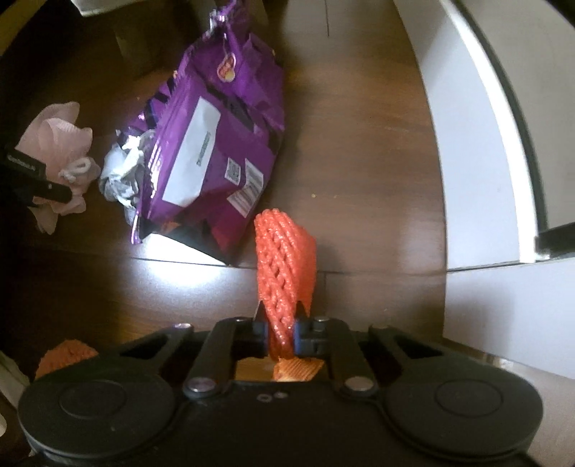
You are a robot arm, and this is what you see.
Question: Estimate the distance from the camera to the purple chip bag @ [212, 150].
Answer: About 14.5 centimetres.

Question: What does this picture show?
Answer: A black gripper is over a dark wooden surface with some crumpled packaging and other items lying on it.

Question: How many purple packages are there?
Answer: One.

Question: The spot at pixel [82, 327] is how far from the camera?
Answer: 22.5 centimetres or so.

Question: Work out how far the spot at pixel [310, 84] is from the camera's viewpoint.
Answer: That's 23.8 centimetres.

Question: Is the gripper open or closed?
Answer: It looks closed.

